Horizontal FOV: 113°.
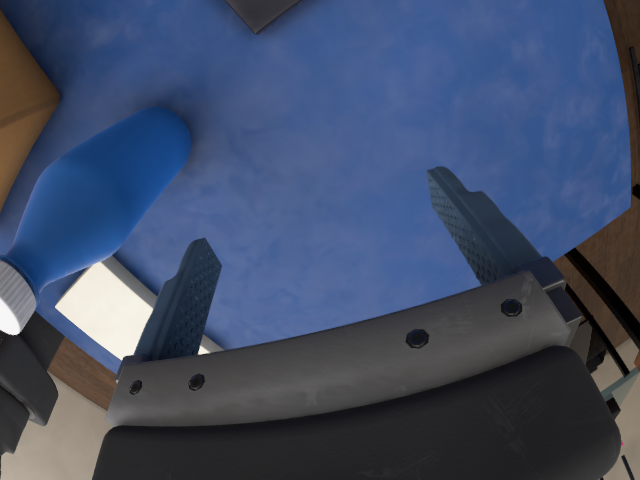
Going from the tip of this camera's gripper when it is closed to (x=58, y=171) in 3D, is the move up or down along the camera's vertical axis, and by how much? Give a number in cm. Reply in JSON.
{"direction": "up", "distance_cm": 2.7}

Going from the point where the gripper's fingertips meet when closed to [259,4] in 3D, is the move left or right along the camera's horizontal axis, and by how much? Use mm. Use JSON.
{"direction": "left", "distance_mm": 44}

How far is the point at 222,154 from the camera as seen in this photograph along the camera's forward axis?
0.283 meters

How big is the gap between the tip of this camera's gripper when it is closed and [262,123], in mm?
155

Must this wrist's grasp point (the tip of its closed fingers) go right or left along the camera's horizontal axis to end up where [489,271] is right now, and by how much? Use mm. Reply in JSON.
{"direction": "right", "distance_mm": 55}

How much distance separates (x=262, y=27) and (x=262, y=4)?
19 millimetres

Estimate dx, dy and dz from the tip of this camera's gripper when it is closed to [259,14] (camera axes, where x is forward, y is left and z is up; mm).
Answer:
(47, 44, 161)

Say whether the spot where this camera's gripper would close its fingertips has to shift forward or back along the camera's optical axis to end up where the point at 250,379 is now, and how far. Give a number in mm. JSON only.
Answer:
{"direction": "back", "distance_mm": 90}

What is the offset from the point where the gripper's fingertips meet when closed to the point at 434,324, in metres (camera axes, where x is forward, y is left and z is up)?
(-0.093, -0.025, -0.026)

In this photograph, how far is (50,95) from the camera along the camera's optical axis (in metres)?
0.212

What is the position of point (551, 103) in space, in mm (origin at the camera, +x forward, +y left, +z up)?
(258, -241, 142)

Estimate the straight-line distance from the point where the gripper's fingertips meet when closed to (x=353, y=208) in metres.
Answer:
0.172

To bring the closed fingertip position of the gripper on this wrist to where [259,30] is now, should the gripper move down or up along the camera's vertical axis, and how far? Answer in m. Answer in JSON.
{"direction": "up", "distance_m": 0.150}

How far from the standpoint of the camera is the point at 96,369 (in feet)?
5.630

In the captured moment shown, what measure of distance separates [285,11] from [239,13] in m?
0.035

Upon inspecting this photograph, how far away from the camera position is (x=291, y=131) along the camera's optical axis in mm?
275

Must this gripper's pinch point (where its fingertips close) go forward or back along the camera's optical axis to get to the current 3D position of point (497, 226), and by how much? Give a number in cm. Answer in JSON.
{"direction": "back", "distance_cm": 5.9}

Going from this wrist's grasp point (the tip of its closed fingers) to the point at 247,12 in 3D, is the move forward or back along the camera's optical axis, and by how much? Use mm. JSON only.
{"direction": "forward", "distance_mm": 46}

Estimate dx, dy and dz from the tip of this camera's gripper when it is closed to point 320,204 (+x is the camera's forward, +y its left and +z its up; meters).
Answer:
(0.163, -0.002, 0.026)

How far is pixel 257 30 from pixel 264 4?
22mm
